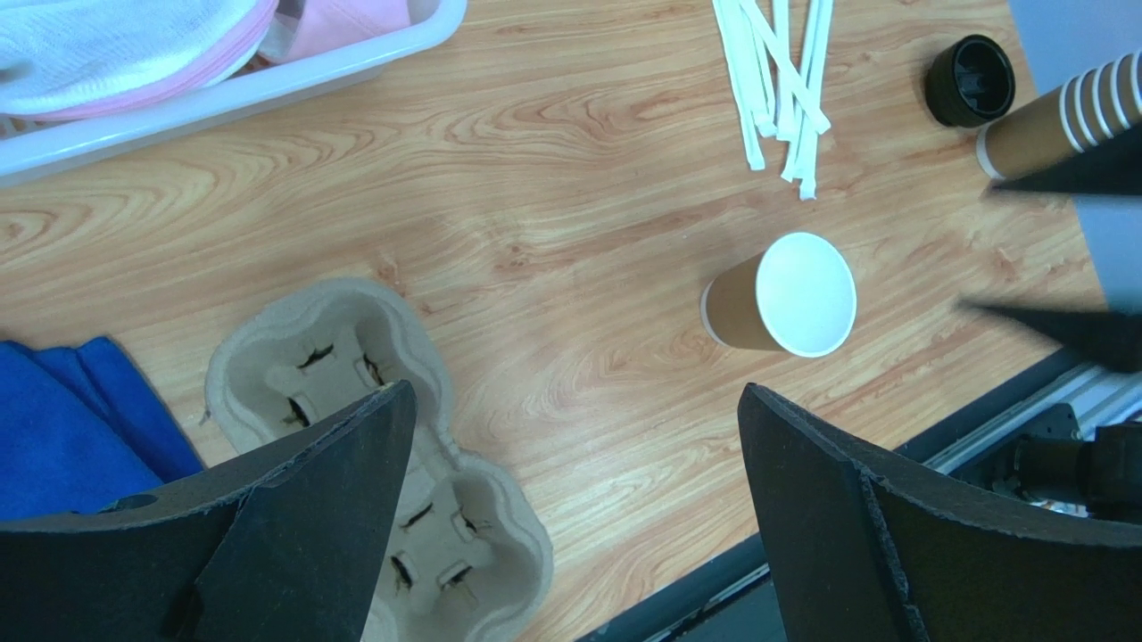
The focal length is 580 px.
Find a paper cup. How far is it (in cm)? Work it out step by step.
Pixel: (779, 301)
Opposite edges: (772, 349), (788, 234)
Size in pixels = √((788 - 772)² + (349 - 234)²) = 116 px
Physical size ≈ 8.1 cm
Depth = focal length × physical size / size in pixels = 580 × 8.1 / 116 = 40.5 cm
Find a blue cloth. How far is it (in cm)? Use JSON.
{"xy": [93, 442], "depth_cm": 29.8}
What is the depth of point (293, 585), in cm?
8.8
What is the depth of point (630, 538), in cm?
43.6
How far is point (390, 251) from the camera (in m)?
0.394
